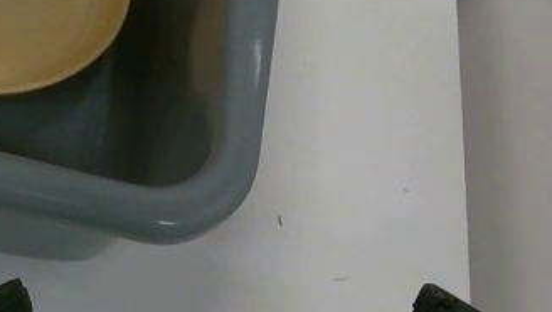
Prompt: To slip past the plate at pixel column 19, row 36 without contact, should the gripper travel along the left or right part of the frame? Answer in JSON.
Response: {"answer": "right"}

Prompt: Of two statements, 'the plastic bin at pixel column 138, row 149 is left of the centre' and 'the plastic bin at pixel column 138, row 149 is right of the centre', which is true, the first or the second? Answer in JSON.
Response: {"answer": "the first"}

